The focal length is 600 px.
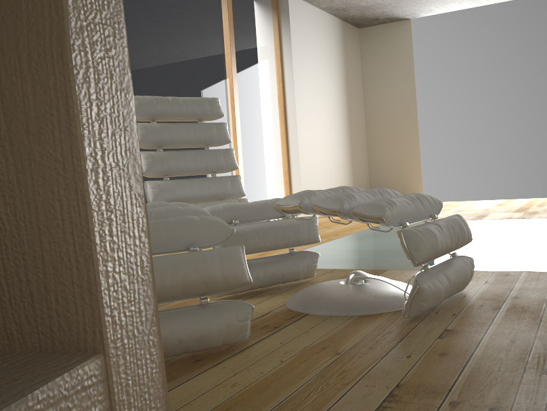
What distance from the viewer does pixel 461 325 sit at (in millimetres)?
1867

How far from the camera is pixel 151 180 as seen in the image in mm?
4587

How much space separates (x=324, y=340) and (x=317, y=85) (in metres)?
5.42

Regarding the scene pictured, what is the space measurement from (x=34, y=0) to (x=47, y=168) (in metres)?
0.07

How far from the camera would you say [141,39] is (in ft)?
14.9

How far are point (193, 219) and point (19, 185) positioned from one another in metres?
1.61

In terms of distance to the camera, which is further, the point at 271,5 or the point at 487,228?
the point at 271,5

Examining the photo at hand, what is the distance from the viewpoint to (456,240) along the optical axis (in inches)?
84.9

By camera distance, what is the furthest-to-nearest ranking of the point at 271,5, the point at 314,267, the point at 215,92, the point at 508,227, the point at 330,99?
the point at 330,99 → the point at 271,5 → the point at 215,92 → the point at 508,227 → the point at 314,267

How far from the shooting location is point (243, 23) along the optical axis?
582 cm

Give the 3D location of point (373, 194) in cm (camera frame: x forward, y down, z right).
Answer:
(229, -4, 38)

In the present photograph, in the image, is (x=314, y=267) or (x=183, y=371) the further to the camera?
(x=314, y=267)

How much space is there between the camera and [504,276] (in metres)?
2.58

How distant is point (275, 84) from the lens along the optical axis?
6.35 m

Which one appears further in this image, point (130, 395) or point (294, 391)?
point (294, 391)

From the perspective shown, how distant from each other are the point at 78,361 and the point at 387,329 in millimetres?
1727

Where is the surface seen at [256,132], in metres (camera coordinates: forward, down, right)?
(5.96, -0.73, -0.17)

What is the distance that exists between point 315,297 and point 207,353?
1.92 feet

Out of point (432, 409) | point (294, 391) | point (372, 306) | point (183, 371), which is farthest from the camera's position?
point (372, 306)

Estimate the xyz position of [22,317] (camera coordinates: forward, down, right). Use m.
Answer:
(0.26, 0.05, -0.11)

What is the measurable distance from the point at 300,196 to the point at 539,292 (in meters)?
0.96

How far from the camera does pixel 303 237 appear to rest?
269 centimetres

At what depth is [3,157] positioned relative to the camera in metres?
0.25
